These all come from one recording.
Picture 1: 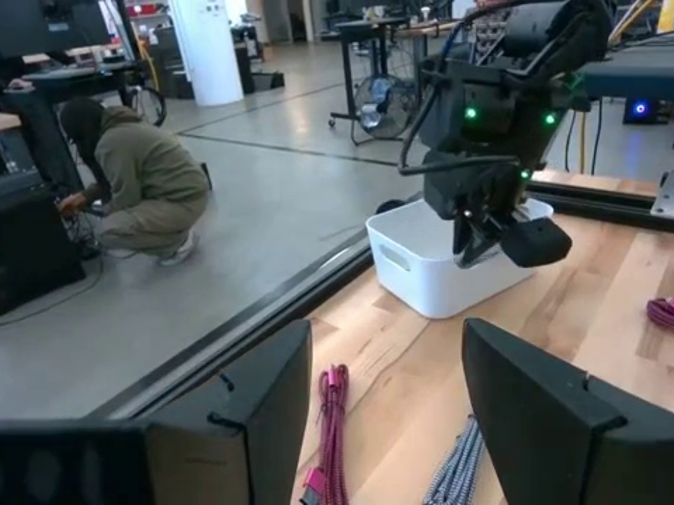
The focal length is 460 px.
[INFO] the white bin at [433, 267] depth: 0.5 m
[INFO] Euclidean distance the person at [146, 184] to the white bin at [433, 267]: 1.9 m
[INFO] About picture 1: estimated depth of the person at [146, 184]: 2.1 m
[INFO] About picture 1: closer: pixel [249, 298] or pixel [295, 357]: pixel [295, 357]
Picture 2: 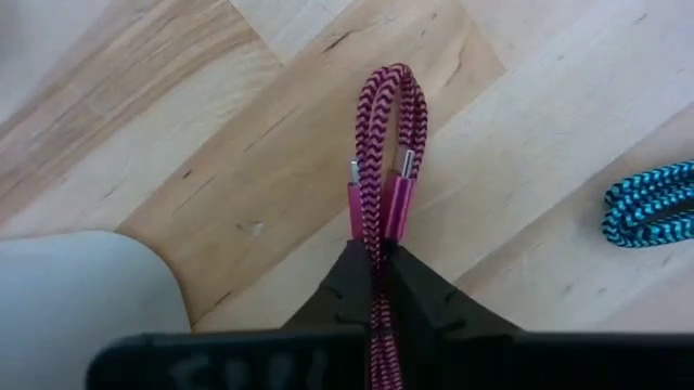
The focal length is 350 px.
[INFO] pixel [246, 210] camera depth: 0.1 m
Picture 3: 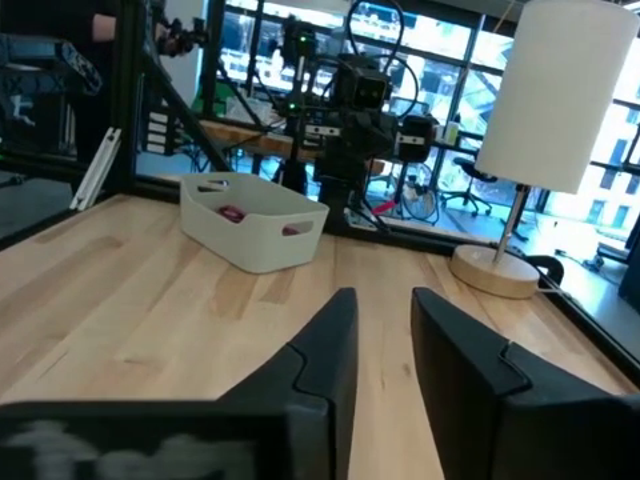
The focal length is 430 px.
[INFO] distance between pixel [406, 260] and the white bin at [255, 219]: 0.3 m
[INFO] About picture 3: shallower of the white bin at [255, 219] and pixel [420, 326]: pixel [420, 326]
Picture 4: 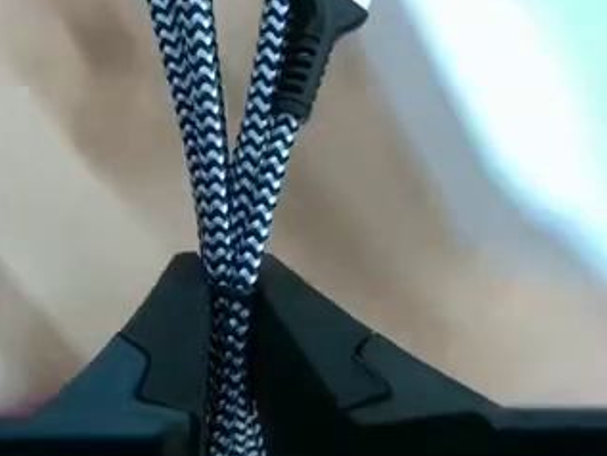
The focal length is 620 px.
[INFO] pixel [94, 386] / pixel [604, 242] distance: 0.2 m
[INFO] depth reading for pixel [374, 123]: 0.2 m
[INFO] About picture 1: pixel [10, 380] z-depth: 1.8 m
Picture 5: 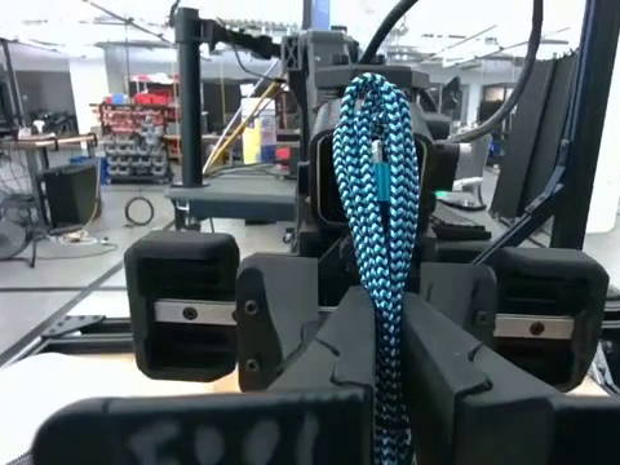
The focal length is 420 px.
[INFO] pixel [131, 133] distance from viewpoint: 4.9 m
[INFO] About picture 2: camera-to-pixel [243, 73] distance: 0.1 m
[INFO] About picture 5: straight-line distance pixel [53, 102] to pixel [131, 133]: 0.9 m
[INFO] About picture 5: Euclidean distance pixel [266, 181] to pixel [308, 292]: 1.0 m
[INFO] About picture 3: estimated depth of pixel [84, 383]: 0.3 m
